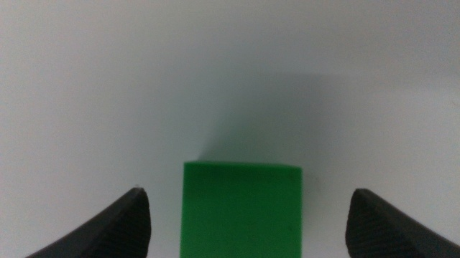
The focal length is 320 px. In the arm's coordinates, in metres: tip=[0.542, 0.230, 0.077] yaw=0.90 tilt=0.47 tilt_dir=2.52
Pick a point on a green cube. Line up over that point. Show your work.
Green cube: pixel (241, 208)
Spot straight below the gripper: (246, 207)
Error right in the picture ~ -0.002 m
Error up in the picture ~ 0.000 m
Picture right, in the arm's axes = (cos(yaw), sin(yaw)) = (cos(0.90), sin(0.90)) = (0.622, 0.783)
Picture up, in the arm's axes = (-sin(yaw), cos(yaw)) = (-0.783, 0.622)
Move = error right * picture right + error up * picture up = -0.002 * (0.622, 0.783) + 0.000 * (-0.783, 0.622) = (-0.001, -0.002) m
Goal = tip + move = (0.542, 0.230) + (-0.001, -0.002) = (0.541, 0.228) m
Distance to move = sqrt((-0.001)**2 + (-0.002)**2) = 0.002 m
Lined up to begin with (within 0.02 m)? 0.002 < 0.02, so yes
